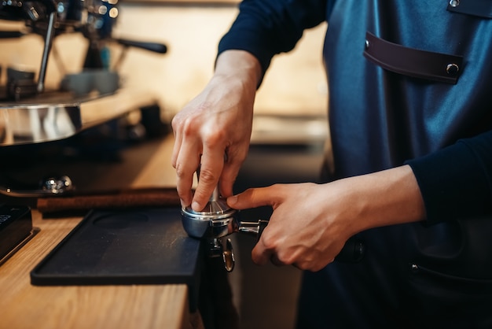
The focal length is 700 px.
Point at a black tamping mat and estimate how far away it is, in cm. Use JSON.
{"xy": [125, 252], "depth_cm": 78.8}
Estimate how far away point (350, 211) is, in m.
0.80
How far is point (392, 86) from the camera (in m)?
0.94
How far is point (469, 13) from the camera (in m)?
0.86
